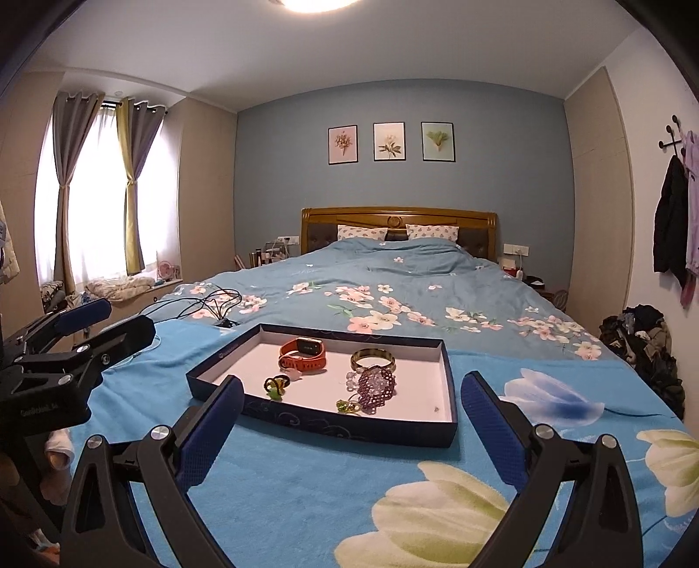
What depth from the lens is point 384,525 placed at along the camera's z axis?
13.9 cm

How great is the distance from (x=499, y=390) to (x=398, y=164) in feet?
7.690

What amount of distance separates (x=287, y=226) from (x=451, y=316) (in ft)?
7.296

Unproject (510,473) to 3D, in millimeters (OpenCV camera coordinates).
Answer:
(50, 53, 60)

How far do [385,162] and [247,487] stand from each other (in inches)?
99.12

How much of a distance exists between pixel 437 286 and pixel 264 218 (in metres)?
2.188

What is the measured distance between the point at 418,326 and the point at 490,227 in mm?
1823

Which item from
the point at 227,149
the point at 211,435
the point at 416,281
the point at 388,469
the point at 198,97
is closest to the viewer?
the point at 211,435

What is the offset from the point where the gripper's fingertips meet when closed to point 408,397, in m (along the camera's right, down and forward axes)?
(0.065, 0.073, 0.163)

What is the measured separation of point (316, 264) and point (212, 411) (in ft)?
5.330

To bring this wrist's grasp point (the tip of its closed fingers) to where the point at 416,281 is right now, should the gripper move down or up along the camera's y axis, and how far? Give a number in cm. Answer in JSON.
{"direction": "up", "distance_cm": 14.3}

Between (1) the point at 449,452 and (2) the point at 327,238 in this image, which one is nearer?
(1) the point at 449,452

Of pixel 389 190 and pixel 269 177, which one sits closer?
pixel 389 190

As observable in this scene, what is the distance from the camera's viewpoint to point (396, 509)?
15.2 cm

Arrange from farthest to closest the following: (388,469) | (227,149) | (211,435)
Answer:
1. (227,149)
2. (388,469)
3. (211,435)

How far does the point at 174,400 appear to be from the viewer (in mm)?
260

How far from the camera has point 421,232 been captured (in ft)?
6.775

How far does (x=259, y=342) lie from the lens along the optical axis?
43.0 centimetres

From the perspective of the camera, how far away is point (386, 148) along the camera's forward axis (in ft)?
7.091

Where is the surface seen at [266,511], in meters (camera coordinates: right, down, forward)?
(-0.063, 0.154, 0.146)

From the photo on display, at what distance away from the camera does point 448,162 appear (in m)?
2.041

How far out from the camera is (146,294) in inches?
71.53

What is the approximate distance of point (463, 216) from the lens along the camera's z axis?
2067mm

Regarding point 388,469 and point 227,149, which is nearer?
point 388,469

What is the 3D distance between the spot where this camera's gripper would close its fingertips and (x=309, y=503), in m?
0.122

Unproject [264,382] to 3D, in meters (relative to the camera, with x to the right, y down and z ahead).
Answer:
(-0.111, 0.102, 0.318)

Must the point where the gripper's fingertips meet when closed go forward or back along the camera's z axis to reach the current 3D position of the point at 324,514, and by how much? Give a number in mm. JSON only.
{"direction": "forward", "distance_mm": 19}
